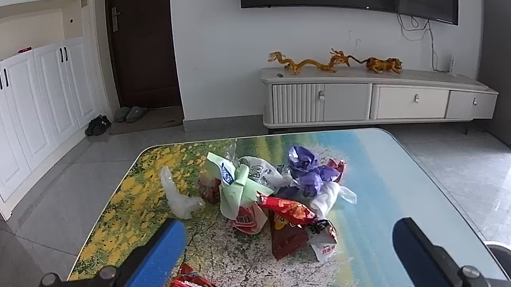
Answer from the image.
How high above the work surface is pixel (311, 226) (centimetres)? 2.3
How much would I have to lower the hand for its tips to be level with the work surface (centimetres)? 15.6
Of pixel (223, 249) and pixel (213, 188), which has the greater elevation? pixel (213, 188)
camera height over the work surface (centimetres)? 25.0
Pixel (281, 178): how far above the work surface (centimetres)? 3.1
